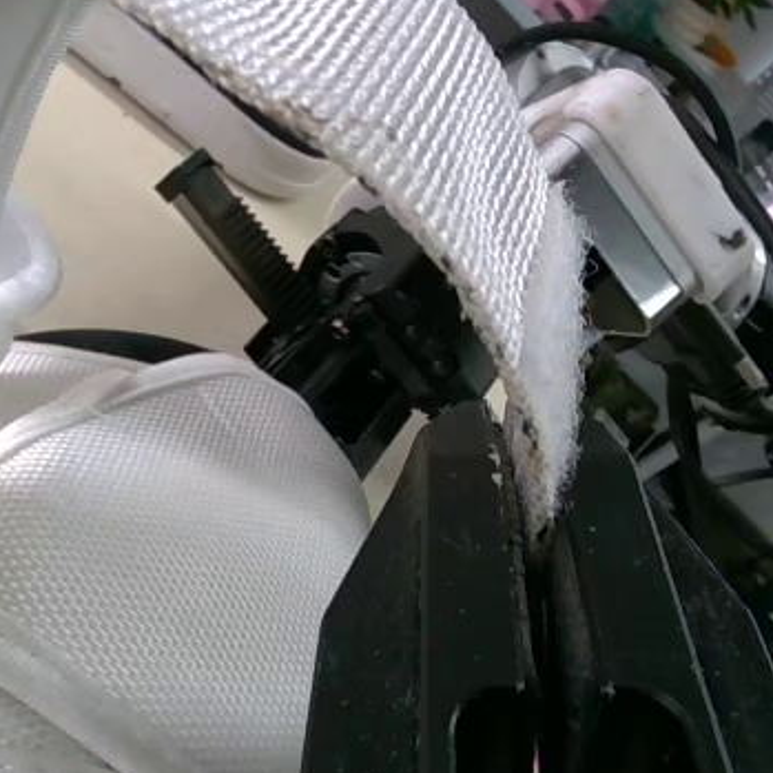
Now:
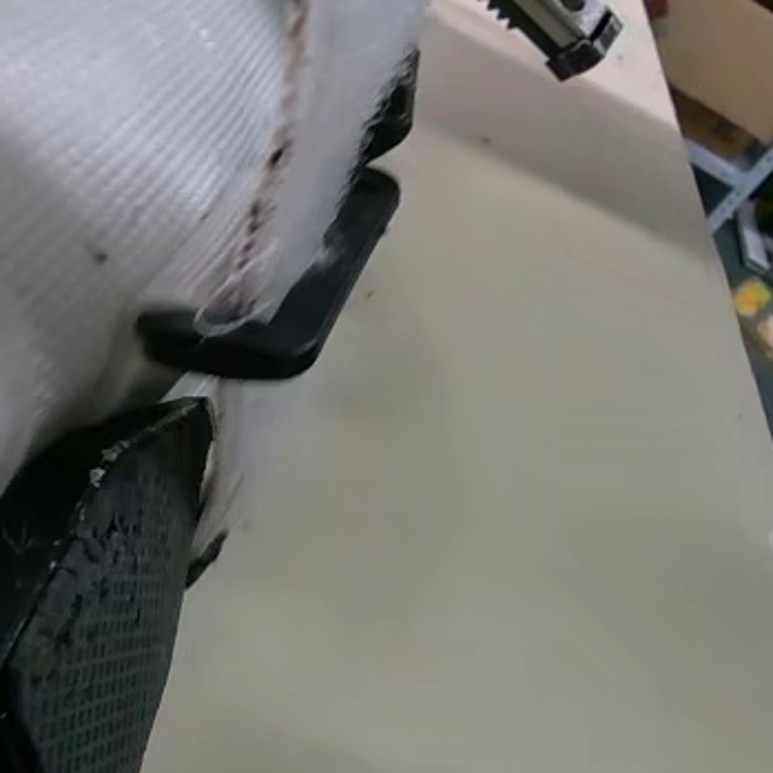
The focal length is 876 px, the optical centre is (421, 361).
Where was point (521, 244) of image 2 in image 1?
hidden
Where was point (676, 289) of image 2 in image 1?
hidden
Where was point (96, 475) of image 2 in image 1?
on the gripper
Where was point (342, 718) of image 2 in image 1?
out of view
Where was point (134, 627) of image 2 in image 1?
on the gripper
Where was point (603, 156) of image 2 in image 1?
hidden
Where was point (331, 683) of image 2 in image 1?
out of view
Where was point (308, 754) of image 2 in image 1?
out of view
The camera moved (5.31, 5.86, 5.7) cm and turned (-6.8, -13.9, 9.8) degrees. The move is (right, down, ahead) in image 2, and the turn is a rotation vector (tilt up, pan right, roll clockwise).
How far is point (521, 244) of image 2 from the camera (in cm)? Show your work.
Match in image 1: hidden, so can't triangulate
Depth ≈ 23.1 cm
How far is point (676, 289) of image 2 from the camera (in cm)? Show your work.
Match in image 1: hidden, so can't triangulate
Depth ≈ 24.9 cm
